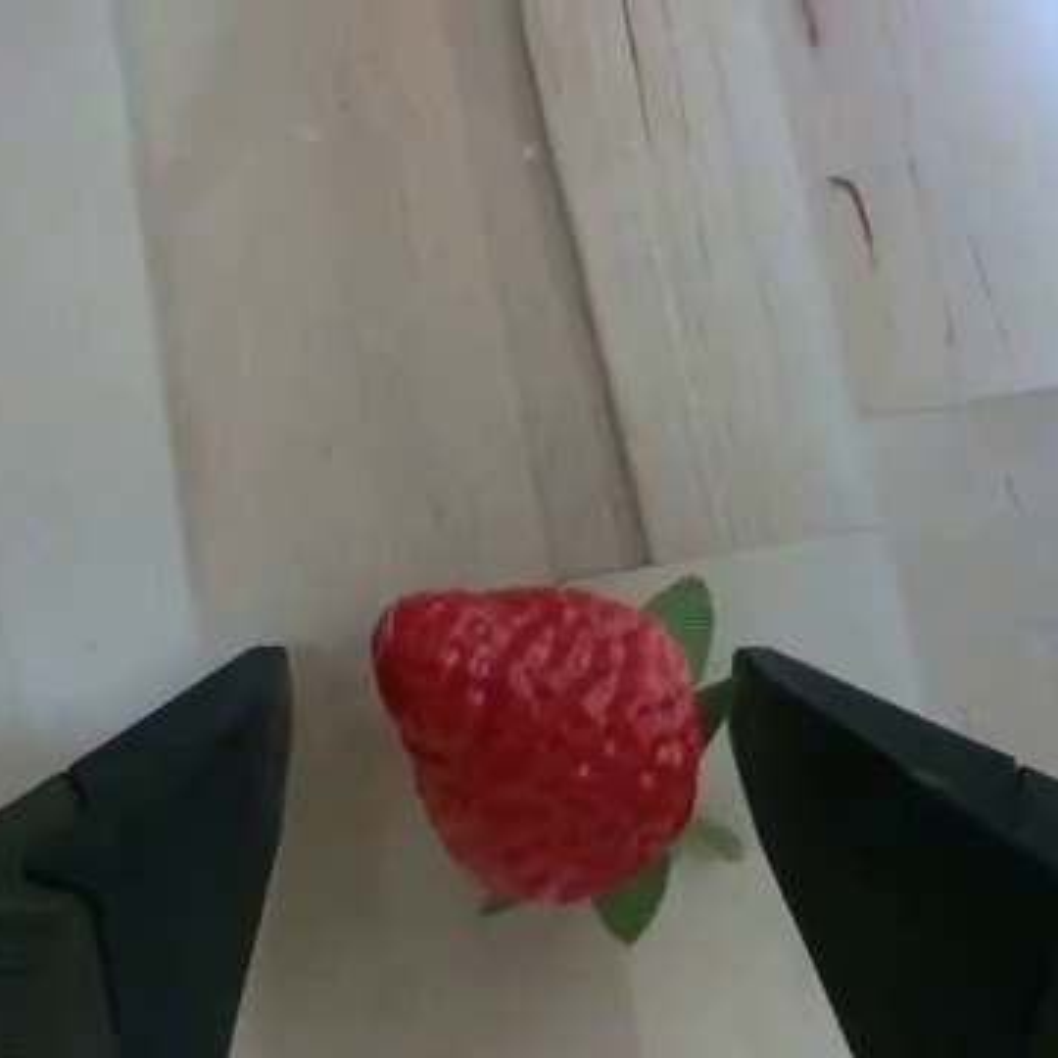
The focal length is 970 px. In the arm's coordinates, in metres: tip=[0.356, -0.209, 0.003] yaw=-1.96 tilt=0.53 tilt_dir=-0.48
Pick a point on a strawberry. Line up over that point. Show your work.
Strawberry: pixel (536, 733)
Going straight down, the gripper lands at: (538, 689)
Offset right in the image: about -0.003 m
Offset up in the image: about -0.004 m
Image right, in the arm's axes = (cos(yaw), sin(yaw)) = (cos(-1.96), sin(-1.96)) = (-0.379, -0.925)
Image up, in the arm's axes = (-sin(yaw), cos(yaw)) = (0.925, -0.379)
Move = offset right * image right + offset up * image up = -0.003 * (-0.379, -0.925) + (-0.004) * (0.925, -0.379) = (-0.003, 0.004) m
Goal = tip + move = (0.356, -0.209) + (-0.003, 0.004) = (0.353, -0.205) m
Length of the move = sqrt((-0.003)^2 + 0.004^2) = 0.005 m
Lined up already (within 0.02 m)? 0.005 < 0.02, so yes
